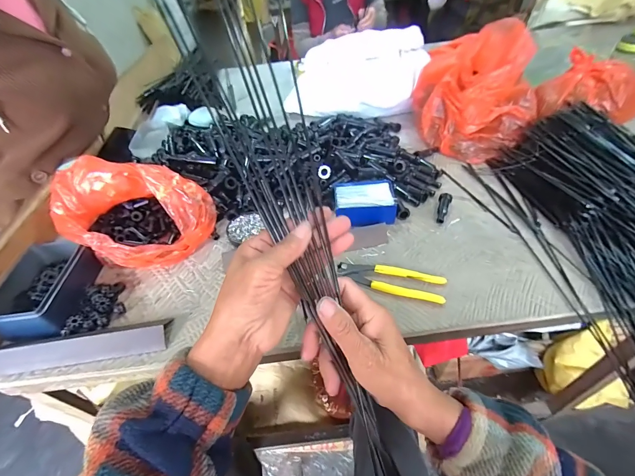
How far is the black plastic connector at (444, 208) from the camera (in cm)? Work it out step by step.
Edges: (447, 192), (437, 223)
True size ≈ 5.9 cm
Apparent size = √((447 - 437)² + (223 - 192)²) = 33 px
Focal length ≈ 310 px
Distance from the camera = focal length · true size / apparent size = 310 · 5.9 / 33 = 55.4 cm
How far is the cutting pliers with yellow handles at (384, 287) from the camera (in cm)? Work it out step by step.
Edges: (338, 274), (443, 297)
True size ≈ 16.3 cm
Apparent size = √((443 - 338)² + (297 - 274)²) = 107 px
Distance from the camera = focal length · true size / apparent size = 310 · 16.3 / 107 = 47.2 cm
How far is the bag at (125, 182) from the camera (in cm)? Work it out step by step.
Edges: (49, 203), (215, 226)
True size ≈ 28.7 cm
Apparent size = √((215 - 49)² + (226 - 203)²) = 168 px
Distance from the camera = focal length · true size / apparent size = 310 · 28.7 / 168 = 53.0 cm
